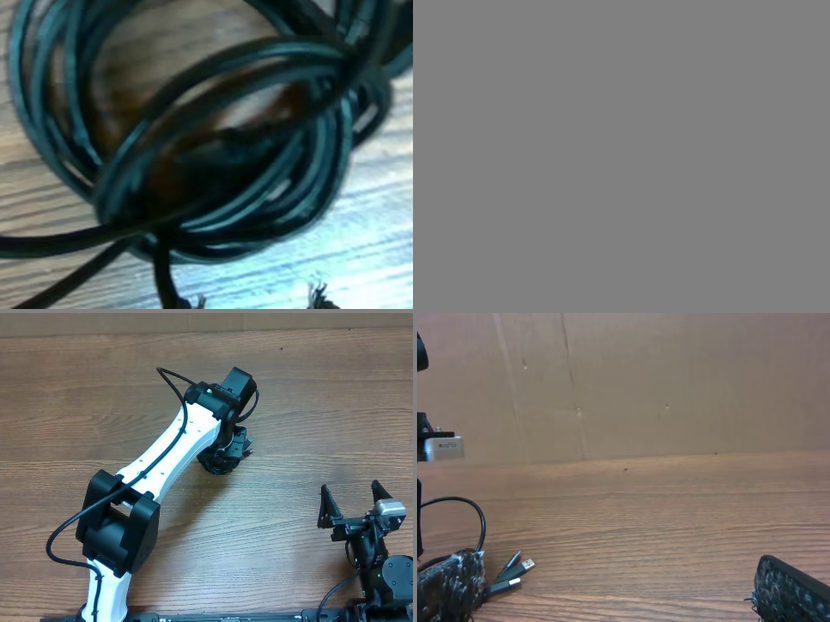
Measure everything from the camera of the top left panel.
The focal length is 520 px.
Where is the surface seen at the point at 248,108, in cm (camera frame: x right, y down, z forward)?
(1.4, -1.5, 16.6)

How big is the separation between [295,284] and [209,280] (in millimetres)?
32

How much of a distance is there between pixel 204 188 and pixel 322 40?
5.8cm

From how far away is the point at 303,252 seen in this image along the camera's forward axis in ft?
0.61

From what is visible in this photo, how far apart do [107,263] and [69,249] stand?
0.01 meters

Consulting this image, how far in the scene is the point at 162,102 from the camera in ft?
0.51

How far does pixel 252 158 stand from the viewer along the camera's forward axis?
158 mm

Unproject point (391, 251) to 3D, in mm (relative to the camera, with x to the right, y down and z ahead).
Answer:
(68, 36, 185)

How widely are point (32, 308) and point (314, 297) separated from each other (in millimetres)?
104

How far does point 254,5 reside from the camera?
152 millimetres

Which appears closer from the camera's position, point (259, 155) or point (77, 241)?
point (259, 155)

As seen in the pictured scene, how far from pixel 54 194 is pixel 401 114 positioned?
11.9cm

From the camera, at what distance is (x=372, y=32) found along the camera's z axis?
0.487ft

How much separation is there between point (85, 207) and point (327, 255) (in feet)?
0.29

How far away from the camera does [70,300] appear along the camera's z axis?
0.20 meters

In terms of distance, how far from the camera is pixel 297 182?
0.16 m

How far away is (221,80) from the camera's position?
16.1cm

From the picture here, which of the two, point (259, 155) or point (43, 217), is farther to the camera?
point (43, 217)

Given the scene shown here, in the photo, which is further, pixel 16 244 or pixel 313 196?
pixel 16 244

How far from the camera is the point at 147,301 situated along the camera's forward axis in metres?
0.20

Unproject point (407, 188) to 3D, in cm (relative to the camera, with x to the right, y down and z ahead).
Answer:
(7.1, 1.2, 17.6)
